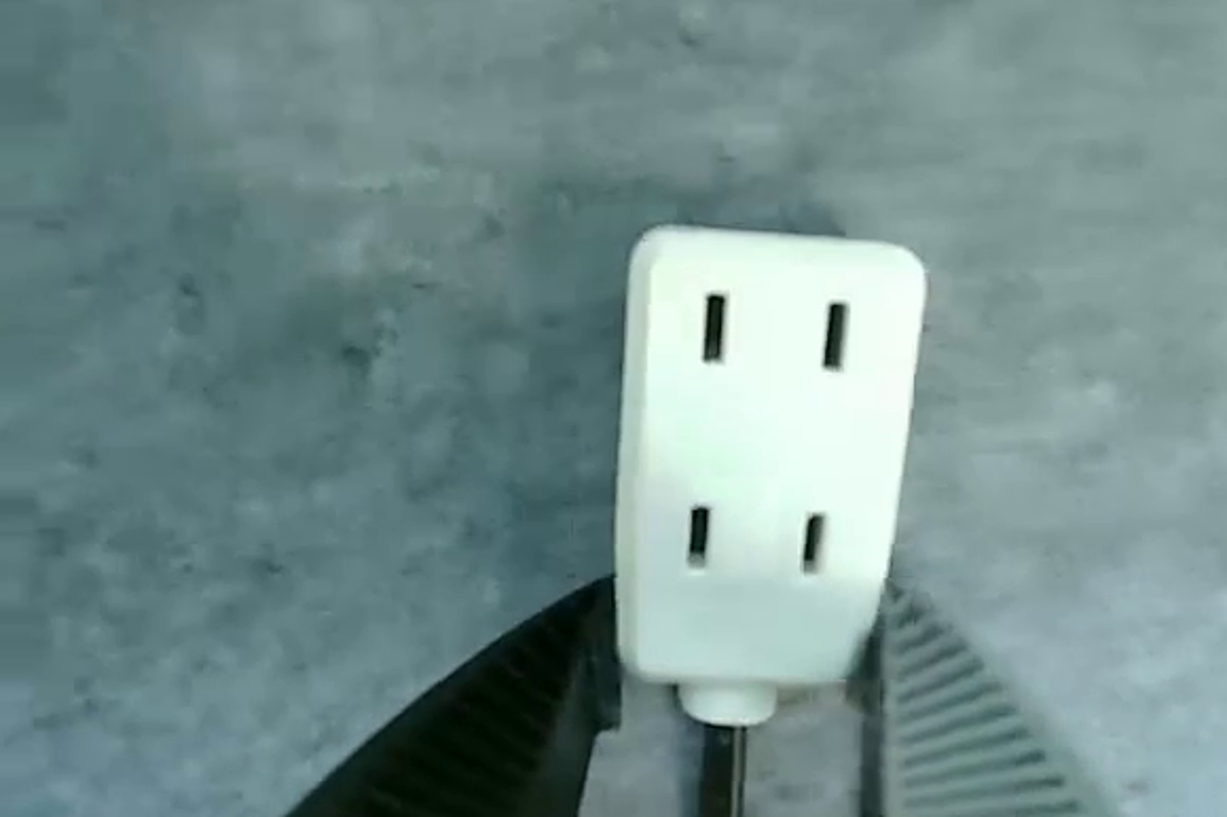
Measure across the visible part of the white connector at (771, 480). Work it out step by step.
Actual span ≈ 3.1 cm
Opposite edges: (620, 471), (897, 489)
Span in pixels = √((897 - 620)² + (489 - 471)²) = 278 px
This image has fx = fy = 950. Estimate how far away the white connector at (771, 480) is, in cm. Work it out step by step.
Distance from the camera = focal length · actual span / span in pixels = 950 · 3.1 / 278 = 10.6 cm
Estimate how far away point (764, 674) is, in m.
0.114
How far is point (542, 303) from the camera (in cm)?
11.9
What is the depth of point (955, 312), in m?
0.116
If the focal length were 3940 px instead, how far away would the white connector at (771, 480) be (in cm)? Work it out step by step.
Distance from the camera = focal length · actual span / span in pixels = 3940 · 3.1 / 278 = 43.9 cm
